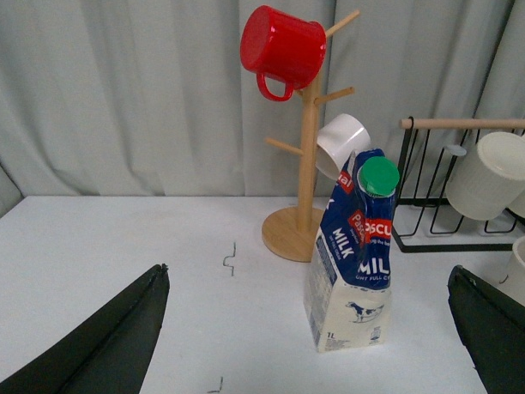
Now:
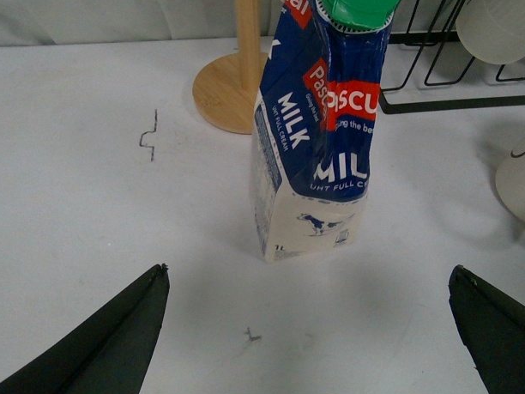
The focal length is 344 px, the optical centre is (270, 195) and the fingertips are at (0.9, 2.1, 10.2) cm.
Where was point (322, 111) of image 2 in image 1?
[361, 237]
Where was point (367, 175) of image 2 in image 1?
[389, 271]
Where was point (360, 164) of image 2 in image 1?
[384, 264]
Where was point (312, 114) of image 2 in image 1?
[354, 240]
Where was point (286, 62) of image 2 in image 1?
[337, 211]
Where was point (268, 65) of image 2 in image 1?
[327, 213]
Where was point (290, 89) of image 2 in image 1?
[340, 226]
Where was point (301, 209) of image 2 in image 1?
[349, 298]
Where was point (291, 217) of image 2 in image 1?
[341, 305]
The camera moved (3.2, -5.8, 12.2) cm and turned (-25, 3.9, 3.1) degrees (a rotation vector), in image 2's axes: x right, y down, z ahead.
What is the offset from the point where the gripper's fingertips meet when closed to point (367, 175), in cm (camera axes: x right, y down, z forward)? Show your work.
In image 1: (389, 271)
Lens distortion: small
With the camera's turn undone = (389, 271) rotated by (25, -3.9, -3.1) degrees = (363, 113)
Shift in y = 113 - 175 = -62 px
Pixels from centre = 113 - 195 = -82 px
Depth = (focal length * move down - pixels from centre * move ahead) / shift = (344 * (-5.8) - (-82) * 12.2) / (-62) = (-1995.2 - (-1000.4)) / (-62) = -994.8 / (-62) = 16.0 cm
Right of the camera = (x - centre x) * depth / focal length = (367 - 270) * 16.0 / 344 = 4.5 cm
Down from the camera = (y - centre y) * depth / focal length = (175 - 195) * 16.0 / 344 = -0.9 cm
From the fingertips = (right, down, depth) - fingertips = (4.5, -0.9, 16.0) - (0.9, 2.1, 10.2) = (3.6, -3.0, 5.8) cm
Would the fingertips close on that exact spot? no
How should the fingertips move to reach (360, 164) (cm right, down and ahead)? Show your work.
In image 1: (384, 264)
Lens distortion: small
With the camera's turn undone = (384, 264) rotated by (25, -3.9, -3.1) degrees = (359, 106)
Shift in y = 106 - 164 = -58 px
Pixels from centre = 106 - 195 = -89 px
Depth = (focal length * move down - pixels from centre * move ahead) / shift = (344 * (-5.8) - (-89) * 12.2) / (-58) = (-1995.2 - (-1085.8)) / (-58) = -909.4 / (-58) = 15.7 cm
Right of the camera = (x - centre x) * depth / focal length = (360 - 270) * 15.7 / 344 = 4.1 cm
Down from the camera = (y - centre y) * depth / focal length = (164 - 195) * 15.7 / 344 = -1.4 cm
From the fingertips = (right, down, depth) - fingertips = (4.1, -1.4, 15.7) - (0.9, 2.1, 10.2) = (3.2, -3.5, 5.5) cm
Would the fingertips close on that exact spot? no
